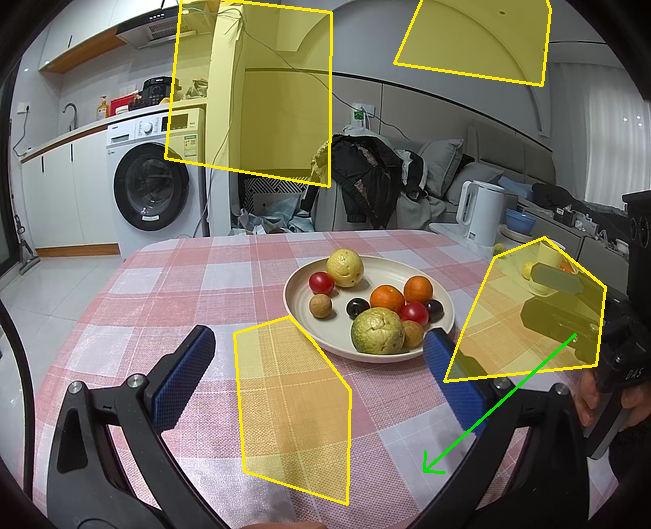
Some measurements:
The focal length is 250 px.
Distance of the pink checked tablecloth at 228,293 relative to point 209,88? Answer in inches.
46.7 inches

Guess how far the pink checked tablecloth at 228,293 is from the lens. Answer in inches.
11.9 inches

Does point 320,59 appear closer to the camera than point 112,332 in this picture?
no

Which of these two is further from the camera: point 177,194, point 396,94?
point 396,94

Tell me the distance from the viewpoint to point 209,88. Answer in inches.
38.1 inches

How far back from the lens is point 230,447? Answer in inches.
5.0 inches

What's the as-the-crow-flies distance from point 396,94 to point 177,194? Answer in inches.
67.8 inches

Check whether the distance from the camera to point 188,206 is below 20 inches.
no

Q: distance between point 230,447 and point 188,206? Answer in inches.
49.7 inches

